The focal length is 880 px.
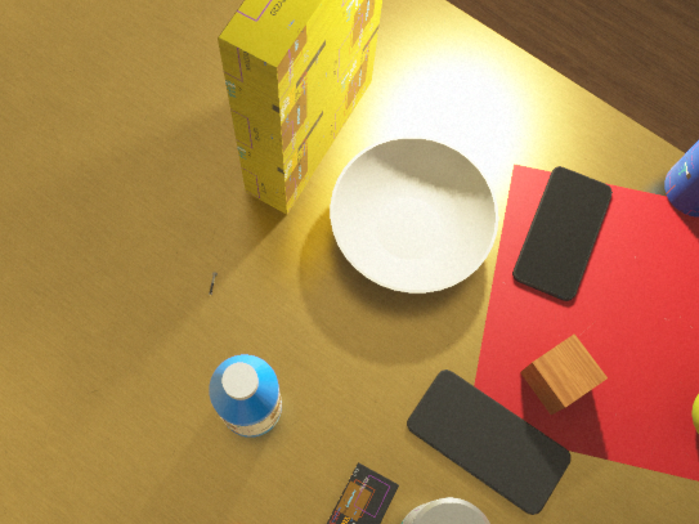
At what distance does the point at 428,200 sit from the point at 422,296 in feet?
0.353

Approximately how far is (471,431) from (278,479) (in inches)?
7.74

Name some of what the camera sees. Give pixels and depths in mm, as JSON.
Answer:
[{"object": "phone", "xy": [563, 233], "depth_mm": 942}, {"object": "bottle", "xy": [246, 395], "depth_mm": 734}]

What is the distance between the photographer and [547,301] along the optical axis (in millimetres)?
927

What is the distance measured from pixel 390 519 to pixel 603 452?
0.731 ft

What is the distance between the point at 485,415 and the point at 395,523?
0.454 feet

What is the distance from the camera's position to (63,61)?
989 millimetres

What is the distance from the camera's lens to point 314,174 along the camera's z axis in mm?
960

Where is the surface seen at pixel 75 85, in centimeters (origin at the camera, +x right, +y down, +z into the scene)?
(-31.1, -20.0, 98.1)

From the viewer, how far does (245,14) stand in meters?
0.664

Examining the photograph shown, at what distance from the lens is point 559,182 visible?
960mm

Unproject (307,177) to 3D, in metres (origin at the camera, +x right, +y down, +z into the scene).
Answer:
(-0.046, -0.091, 0.939)

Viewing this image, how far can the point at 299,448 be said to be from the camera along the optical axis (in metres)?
0.870

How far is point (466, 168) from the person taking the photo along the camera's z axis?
92.4 centimetres

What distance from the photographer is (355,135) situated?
976 mm
